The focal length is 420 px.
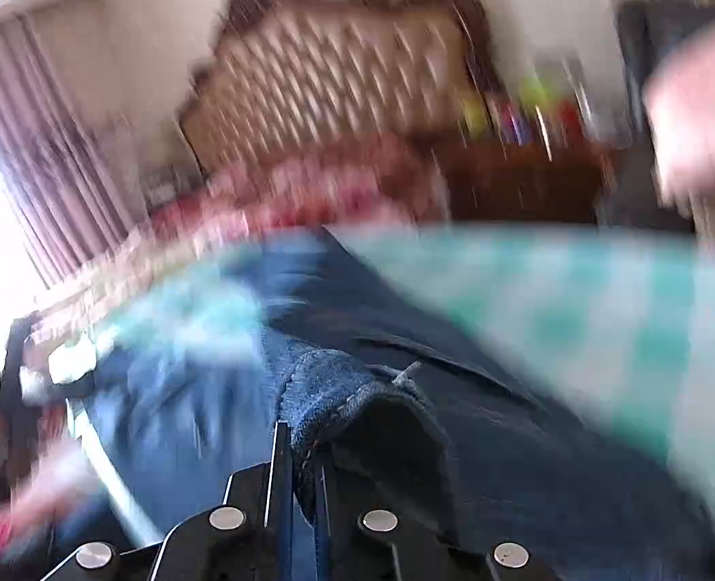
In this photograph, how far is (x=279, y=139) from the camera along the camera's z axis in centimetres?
209.9

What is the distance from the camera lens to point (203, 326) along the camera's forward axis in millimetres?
674

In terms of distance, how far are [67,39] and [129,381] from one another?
311.0 cm

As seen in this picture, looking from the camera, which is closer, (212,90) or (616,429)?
(616,429)

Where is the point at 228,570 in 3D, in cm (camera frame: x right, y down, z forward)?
(-2.2, 5.1, 6.2)

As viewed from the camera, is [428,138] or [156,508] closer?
[156,508]

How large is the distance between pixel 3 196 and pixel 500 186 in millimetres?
2845

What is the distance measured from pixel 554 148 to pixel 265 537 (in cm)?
122.7

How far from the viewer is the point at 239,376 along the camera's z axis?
1.583ft

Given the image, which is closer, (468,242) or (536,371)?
(536,371)

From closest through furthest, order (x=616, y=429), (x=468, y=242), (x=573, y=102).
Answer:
(x=616, y=429)
(x=468, y=242)
(x=573, y=102)

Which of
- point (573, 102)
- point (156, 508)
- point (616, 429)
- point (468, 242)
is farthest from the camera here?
point (573, 102)

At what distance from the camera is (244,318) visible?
650 mm

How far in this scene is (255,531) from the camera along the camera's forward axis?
0.07 meters

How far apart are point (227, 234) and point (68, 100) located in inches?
88.66

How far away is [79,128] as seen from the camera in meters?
2.33

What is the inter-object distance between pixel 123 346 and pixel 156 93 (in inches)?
98.08

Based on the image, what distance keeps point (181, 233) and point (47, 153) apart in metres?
1.67

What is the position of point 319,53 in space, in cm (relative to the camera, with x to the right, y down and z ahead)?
(-13.2, -104.7, 164.3)

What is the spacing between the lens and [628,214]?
2.000ft

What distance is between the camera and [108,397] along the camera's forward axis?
54.4 centimetres

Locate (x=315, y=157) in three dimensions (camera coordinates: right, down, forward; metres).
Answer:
(-0.156, -0.538, 1.638)

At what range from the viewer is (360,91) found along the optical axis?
65.03 inches
